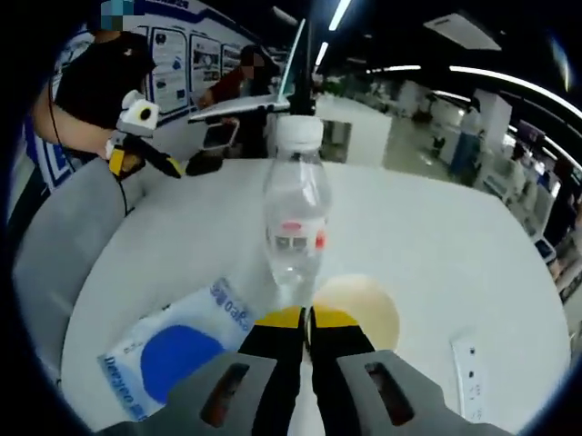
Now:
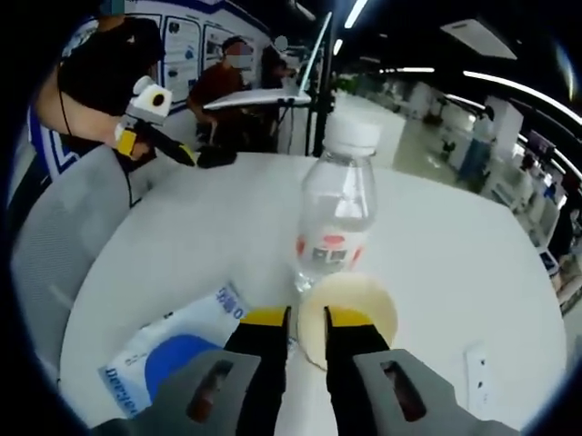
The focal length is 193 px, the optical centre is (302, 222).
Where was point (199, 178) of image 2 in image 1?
[188, 185]
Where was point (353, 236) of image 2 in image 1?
[310, 223]
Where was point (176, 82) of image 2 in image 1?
[165, 93]
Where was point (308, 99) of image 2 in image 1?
[288, 104]
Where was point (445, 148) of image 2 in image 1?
[435, 144]
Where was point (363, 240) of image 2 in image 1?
[321, 226]
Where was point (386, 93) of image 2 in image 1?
[374, 93]
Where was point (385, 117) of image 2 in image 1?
[368, 117]
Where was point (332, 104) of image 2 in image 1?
[313, 107]
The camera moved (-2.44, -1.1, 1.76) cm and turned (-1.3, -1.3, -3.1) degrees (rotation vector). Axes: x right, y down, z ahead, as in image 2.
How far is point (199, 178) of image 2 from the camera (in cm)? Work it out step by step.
Match in image 1: (188, 185)
Lens distortion: too large to triangulate
Depth by eye: about 36.7 cm
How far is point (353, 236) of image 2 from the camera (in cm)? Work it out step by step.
Match in image 1: (310, 223)
Lens distortion: small
With the camera's turn undone = (310, 223) rotated by (1.3, 1.3, 3.1) degrees = (314, 219)
Shift in x = 314 - 353 = -39 px
Pixels from centre = 314 - 302 = 12 px
Depth = (focal length * move right - pixels from centre * move ahead) / shift = (193 * (-2.44) - 12 * 1.76) / (-39) = (-470.92 - 21.12) / (-39) = -492.04 / (-39) = 12.6 cm
